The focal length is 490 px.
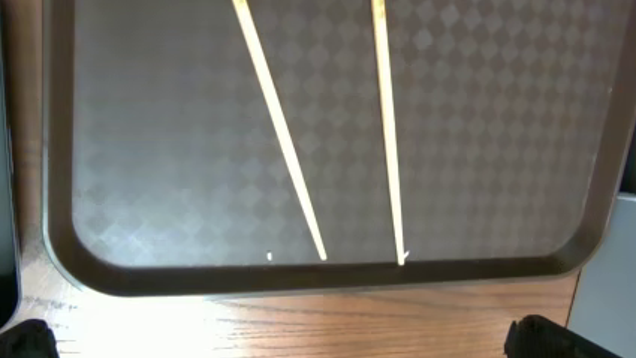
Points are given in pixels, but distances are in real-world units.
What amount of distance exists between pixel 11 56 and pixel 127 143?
0.073 meters

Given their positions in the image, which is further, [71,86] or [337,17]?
[337,17]

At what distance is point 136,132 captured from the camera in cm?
26.5

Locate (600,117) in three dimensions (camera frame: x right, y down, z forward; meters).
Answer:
(0.216, -0.047, 0.388)

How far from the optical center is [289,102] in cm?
29.3

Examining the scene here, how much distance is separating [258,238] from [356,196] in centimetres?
7.1

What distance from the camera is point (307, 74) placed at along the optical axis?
0.962 feet

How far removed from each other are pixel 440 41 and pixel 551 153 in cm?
13.1

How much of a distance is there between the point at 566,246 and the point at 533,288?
4.3 centimetres

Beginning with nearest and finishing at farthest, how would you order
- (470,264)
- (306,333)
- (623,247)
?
1. (306,333)
2. (470,264)
3. (623,247)

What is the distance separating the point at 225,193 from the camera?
29.2cm

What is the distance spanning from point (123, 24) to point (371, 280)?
22.6 cm

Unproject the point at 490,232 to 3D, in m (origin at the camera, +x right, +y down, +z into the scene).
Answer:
(0.128, 0.040, 0.375)

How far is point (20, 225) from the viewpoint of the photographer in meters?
0.256

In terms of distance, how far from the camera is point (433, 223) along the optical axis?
354 millimetres

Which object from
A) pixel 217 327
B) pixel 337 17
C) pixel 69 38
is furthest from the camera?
pixel 217 327

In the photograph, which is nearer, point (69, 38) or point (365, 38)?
point (69, 38)

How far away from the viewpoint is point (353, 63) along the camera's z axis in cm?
30.2

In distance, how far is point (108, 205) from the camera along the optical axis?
0.880 ft

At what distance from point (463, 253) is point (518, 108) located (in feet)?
0.368

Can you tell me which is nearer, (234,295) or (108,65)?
(108,65)

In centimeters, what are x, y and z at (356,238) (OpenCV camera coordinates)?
(2.6, 4.0, 33.4)

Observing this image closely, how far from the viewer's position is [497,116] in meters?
0.352
